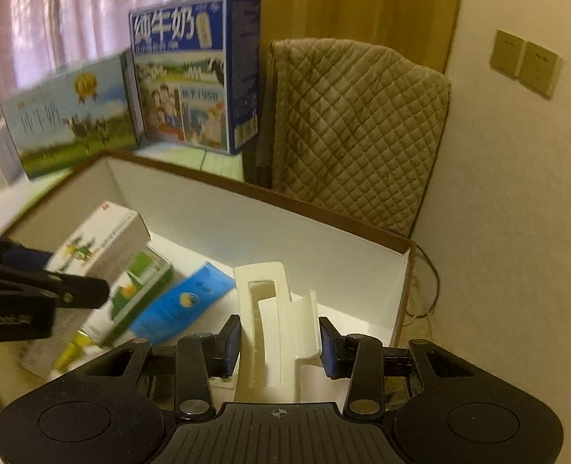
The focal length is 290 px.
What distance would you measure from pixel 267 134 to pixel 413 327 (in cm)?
55.0

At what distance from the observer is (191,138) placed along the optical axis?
0.495 meters

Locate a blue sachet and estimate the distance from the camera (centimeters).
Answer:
(183, 303), 27.0 centimeters

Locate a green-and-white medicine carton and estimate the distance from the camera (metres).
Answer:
(140,292), 0.251 metres

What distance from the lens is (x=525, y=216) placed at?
39.3cm

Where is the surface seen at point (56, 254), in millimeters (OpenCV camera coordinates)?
(-150, 11, 147)

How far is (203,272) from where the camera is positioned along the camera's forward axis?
0.304 metres

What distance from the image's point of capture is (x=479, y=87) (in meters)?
0.460

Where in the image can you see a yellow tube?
(71,352)

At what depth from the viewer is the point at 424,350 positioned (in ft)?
0.258

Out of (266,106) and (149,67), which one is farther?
(266,106)

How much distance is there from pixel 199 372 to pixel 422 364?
6.3 centimetres

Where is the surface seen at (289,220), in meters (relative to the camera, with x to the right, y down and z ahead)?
(0.004, -0.009, 0.230)

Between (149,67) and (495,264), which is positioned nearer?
(149,67)

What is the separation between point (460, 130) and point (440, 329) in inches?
18.88

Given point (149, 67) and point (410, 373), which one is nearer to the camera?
point (410, 373)

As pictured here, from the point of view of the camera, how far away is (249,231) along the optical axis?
10.34 inches

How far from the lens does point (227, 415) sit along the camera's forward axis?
5.2cm

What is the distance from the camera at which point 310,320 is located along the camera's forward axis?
0.130 meters

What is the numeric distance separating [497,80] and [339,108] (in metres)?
0.345
